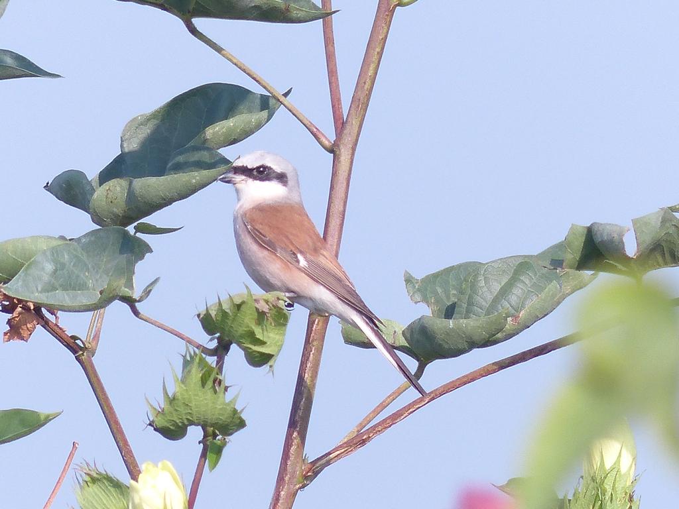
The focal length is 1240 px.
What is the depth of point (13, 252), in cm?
59.8
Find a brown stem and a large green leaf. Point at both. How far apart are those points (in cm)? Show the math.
Brown stem: at (424, 401), depth ≈ 61.0 cm
Large green leaf: at (168, 154), depth ≈ 65.7 cm
Difference across the image ≈ 18.2 cm
Depth difference = 65.7 − 61.0 = 4.7 cm
Total distance = √(difference across the image² + depth difference²) = √(18.2² + 4.7²) = 18.8 cm
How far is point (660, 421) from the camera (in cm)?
38.9
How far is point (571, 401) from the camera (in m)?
0.387
